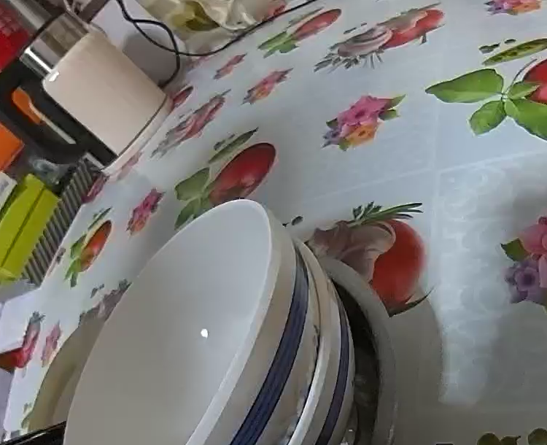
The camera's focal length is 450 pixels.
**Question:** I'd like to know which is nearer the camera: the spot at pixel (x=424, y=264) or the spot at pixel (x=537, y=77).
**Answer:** the spot at pixel (x=424, y=264)

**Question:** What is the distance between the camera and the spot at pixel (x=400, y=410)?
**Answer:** 0.154 m

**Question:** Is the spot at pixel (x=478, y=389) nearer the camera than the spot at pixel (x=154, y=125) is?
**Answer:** yes

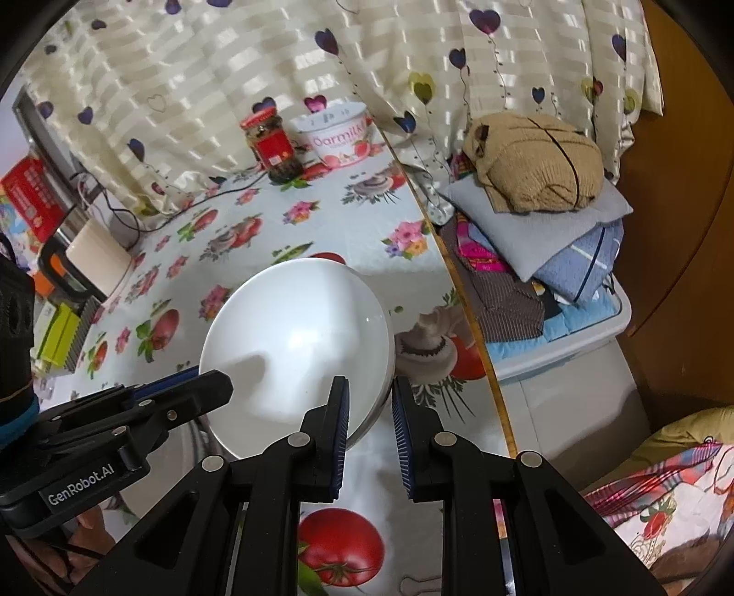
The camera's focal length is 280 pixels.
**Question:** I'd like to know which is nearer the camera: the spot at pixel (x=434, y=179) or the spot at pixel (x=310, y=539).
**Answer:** the spot at pixel (x=310, y=539)

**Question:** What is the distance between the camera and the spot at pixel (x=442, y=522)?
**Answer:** 0.143 m

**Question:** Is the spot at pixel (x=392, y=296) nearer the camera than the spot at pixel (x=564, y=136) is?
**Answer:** yes

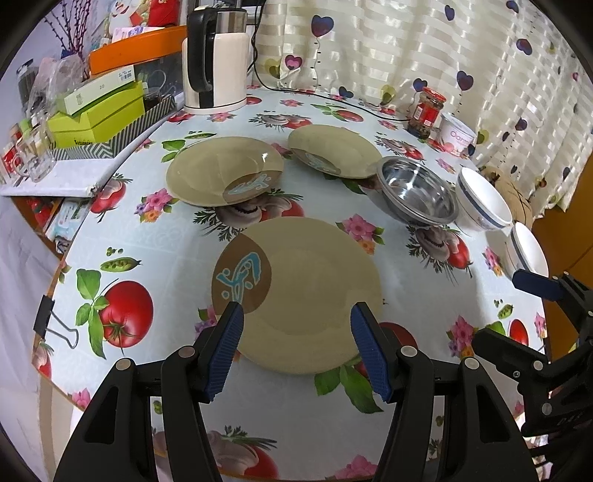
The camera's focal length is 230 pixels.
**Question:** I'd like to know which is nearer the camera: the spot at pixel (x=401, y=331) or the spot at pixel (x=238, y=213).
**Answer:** the spot at pixel (x=401, y=331)

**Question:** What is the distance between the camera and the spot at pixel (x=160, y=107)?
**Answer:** 0.357 m

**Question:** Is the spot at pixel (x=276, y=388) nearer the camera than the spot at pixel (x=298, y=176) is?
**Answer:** yes

